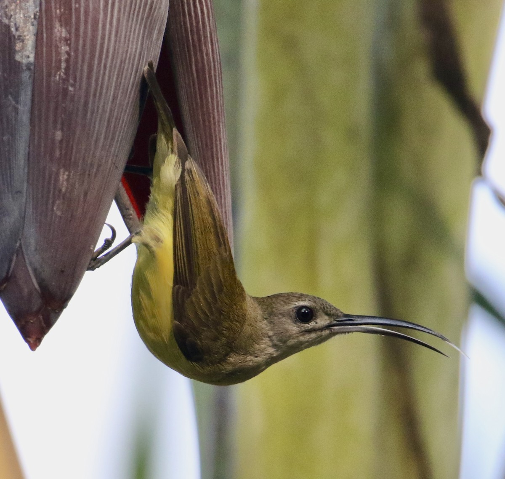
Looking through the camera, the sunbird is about 0.250 m away.
